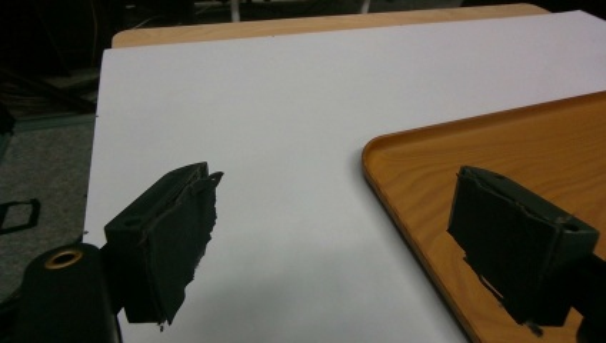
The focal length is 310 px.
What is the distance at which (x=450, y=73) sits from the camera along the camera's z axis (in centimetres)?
37.8

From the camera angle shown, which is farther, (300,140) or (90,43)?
(90,43)

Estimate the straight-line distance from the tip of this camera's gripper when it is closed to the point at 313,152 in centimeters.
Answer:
15.5

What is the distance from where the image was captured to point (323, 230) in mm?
215

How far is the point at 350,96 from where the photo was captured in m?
0.33

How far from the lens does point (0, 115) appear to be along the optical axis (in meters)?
1.18

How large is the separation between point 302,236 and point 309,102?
0.15 metres

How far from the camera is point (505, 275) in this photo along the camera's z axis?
0.08 m

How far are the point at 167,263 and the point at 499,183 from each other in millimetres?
87

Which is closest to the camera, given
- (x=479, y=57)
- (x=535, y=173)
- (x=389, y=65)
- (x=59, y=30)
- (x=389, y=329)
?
(x=389, y=329)

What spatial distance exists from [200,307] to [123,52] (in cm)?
31.8

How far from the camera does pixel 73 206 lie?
98.1 centimetres

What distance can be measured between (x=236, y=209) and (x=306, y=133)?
0.331 feet

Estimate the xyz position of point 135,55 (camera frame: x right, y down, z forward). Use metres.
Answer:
(-0.193, -0.134, 0.354)

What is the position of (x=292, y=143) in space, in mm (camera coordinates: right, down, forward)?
(-10, -25, 272)

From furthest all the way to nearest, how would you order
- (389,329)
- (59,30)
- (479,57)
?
(59,30) → (479,57) → (389,329)

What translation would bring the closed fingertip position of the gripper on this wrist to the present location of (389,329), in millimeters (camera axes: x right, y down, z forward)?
(39, 82, 61)

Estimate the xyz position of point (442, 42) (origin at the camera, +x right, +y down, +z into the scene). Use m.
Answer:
(0.199, -0.185, 0.440)

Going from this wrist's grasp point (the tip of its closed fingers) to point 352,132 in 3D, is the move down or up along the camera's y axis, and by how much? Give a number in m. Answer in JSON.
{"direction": "up", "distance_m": 0.044}

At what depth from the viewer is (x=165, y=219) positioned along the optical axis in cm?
7.0

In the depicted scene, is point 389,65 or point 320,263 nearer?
point 320,263

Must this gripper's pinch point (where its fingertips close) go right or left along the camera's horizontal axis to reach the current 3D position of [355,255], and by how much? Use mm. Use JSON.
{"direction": "right", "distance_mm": 25}

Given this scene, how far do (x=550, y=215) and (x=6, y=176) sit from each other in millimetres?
1442

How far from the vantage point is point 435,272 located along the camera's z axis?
189mm

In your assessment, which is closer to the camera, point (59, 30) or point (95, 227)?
point (95, 227)

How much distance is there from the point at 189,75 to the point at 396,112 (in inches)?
8.78

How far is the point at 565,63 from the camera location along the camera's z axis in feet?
1.39
